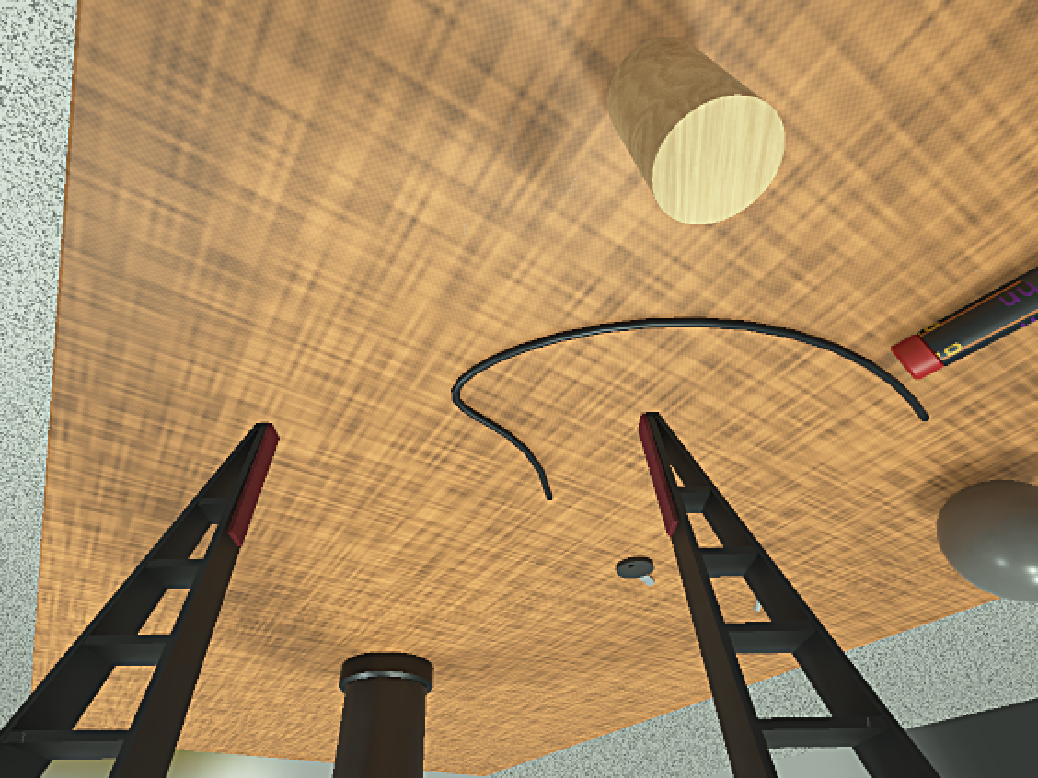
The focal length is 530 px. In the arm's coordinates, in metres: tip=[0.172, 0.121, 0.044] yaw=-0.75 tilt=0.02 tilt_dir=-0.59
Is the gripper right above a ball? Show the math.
Ball: at (1011, 539)
Spot straight below the gripper: (460, 249)
Offset right in the picture: about 0.280 m
Offset up in the picture: about -0.159 m
Picture right, in the arm's axes = (cos(yaw), sin(yaw)) = (cos(-0.75), sin(-0.75)) = (0.732, -0.682)
Picture up, in the arm's axes = (-sin(yaw), cos(yaw)) = (0.682, 0.732)
Move = offset right * picture right + offset up * picture up = 0.280 * (0.732, -0.682) + (-0.159) * (0.682, 0.732) = (0.097, -0.307) m
Target = tip + move = (0.172, 0.121) + (0.097, -0.307) = (0.269, -0.186) m
Length of the move = sqrt(0.097^2 + (-0.307)^2) = 0.322 m
Lined up (within 0.02 m)? 0.322 >= 0.02, so no
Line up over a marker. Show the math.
Marker: at (991, 317)
Spot straight below the gripper: (460, 249)
Offset right in the picture: about 0.210 m
Offset up in the picture: about -0.032 m
Picture right, in the arm's axes = (cos(yaw), sin(yaw)) = (cos(-0.75), sin(-0.75)) = (0.732, -0.682)
Picture up, in the arm's axes = (-sin(yaw), cos(yaw)) = (0.682, 0.732)
Move = offset right * picture right + offset up * picture up = 0.210 * (0.732, -0.682) + (-0.032) * (0.682, 0.732) = (0.132, -0.167) m
Target = tip + move = (0.172, 0.121) + (0.132, -0.167) = (0.304, -0.046) m
Length of the move = sqrt(0.132^2 + (-0.167)^2) = 0.213 m
Lined up already (within 0.02 m)? 0.213 >= 0.02, so no
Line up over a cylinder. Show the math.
Cylinder: at (694, 131)
Spot straight below the gripper: (460, 249)
Offset right in the picture: about 0.057 m
Offset up in the picture: about 0.059 m
Picture right, in the arm's axes = (cos(yaw), sin(yaw)) = (cos(-0.75), sin(-0.75)) = (0.732, -0.682)
Picture up, in the arm's axes = (-sin(yaw), cos(yaw)) = (0.682, 0.732)
Move = offset right * picture right + offset up * picture up = 0.057 * (0.732, -0.682) + 0.059 * (0.682, 0.732) = (0.082, 0.004) m
Target = tip + move = (0.172, 0.121) + (0.082, 0.004) = (0.254, 0.125) m
Length of the move = sqrt(0.082^2 + 0.004^2) = 0.082 m
Lined up already (within 0.02 m)? 0.082 >= 0.02, so no
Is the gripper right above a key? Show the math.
Key: at (635, 569)
Spot straight below the gripper: (460, 249)
Offset right in the picture: about 0.109 m
Offset up in the picture: about -0.259 m
Picture right, in the arm's axes = (cos(yaw), sin(yaw)) = (cos(-0.75), sin(-0.75)) = (0.732, -0.682)
Picture up, in the arm's axes = (-sin(yaw), cos(yaw)) = (0.682, 0.732)
Move = offset right * picture right + offset up * picture up = 0.109 * (0.732, -0.682) + (-0.259) * (0.682, 0.732) = (-0.097, -0.264) m
Target = tip + move = (0.172, 0.121) + (-0.097, -0.264) = (0.075, -0.143) m
Length of the move = sqrt((-0.097)^2 + (-0.264)^2) = 0.281 m
Lined up (within 0.02 m)? 0.281 >= 0.02, so no
